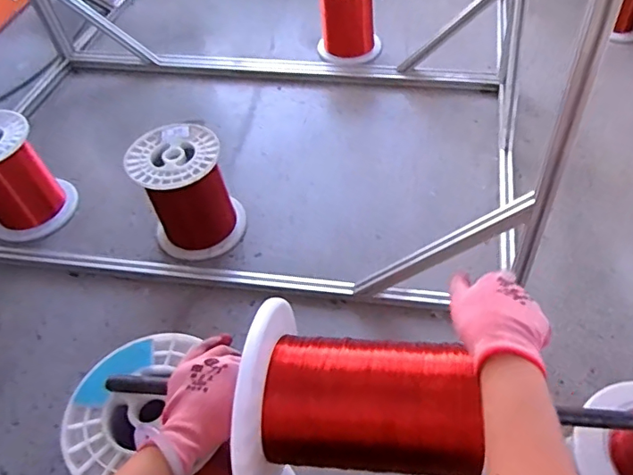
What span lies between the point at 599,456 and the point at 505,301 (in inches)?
15.62

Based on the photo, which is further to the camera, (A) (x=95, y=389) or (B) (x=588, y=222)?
(B) (x=588, y=222)

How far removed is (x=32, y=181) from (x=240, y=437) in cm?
104.3

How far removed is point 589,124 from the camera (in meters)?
1.393

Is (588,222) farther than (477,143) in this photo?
No

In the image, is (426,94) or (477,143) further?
(426,94)

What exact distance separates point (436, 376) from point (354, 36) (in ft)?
4.679

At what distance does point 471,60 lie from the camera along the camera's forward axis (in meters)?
1.558

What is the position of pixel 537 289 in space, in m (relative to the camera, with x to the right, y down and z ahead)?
(0.485, 0.115, 1.110)

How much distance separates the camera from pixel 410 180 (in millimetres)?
1351

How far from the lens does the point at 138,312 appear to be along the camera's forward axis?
1186 millimetres

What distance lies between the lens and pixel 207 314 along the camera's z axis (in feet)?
3.824

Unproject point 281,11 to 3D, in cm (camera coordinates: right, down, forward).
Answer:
(-11.6, -79.6, 190.3)

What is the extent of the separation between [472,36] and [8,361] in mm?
1405

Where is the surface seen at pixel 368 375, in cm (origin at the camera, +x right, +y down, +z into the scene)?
(4.8, 12.6, 47.5)

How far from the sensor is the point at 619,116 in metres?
1.431

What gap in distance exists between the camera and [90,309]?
1.183 meters

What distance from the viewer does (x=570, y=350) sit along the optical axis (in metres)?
0.984

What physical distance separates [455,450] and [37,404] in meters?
0.914

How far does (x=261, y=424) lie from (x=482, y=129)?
1161 millimetres

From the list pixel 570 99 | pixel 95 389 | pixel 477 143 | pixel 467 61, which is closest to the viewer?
pixel 95 389

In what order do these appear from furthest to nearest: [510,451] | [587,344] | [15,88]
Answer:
[15,88], [587,344], [510,451]

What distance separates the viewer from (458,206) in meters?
1.258
